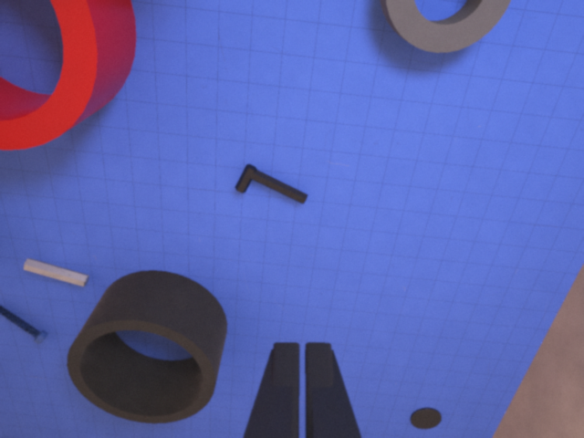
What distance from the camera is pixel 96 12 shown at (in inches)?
6.98

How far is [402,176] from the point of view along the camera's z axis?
0.836ft

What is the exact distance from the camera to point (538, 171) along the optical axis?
9.88 inches

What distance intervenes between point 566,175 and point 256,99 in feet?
0.592

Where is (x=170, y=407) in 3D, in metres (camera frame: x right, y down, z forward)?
(-0.082, 0.126, 0.295)

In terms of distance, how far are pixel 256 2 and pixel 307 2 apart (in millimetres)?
25

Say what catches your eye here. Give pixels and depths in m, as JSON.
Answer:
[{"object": "bolt", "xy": [24, 325], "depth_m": 0.312}, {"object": "coin", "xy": [425, 418], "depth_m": 0.355}, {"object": "hex key", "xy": [269, 182], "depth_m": 0.252}]

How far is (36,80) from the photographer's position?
0.765ft

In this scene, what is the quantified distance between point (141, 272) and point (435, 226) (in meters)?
0.191

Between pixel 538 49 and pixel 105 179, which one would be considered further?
pixel 105 179

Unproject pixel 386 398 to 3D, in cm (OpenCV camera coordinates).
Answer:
(7.5, 14.1, 34.8)

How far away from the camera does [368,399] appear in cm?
34.9

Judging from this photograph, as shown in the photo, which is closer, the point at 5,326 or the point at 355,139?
the point at 355,139

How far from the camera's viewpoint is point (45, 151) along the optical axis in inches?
9.96

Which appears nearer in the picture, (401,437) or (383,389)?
(383,389)

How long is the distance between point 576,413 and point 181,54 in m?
0.522

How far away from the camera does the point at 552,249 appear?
0.276 meters

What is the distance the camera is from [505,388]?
1.111 feet
